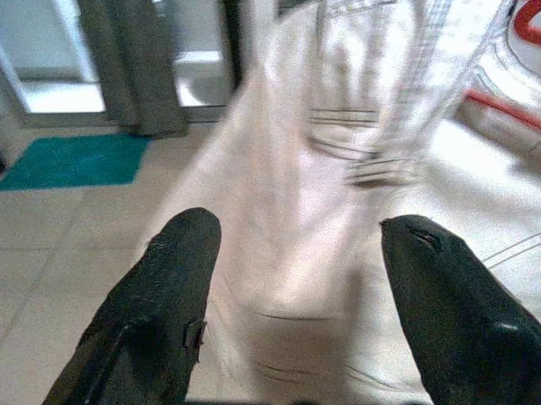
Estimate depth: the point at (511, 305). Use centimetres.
Around 6.2 centimetres.
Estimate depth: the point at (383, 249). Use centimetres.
Around 10.2 centimetres.
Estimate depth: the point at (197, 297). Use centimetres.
Around 8.0 centimetres.
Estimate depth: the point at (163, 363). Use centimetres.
Around 6.5 centimetres.
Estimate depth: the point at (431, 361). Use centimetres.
Around 7.4 centimetres.
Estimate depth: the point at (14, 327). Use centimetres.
Around 91.9 centimetres.
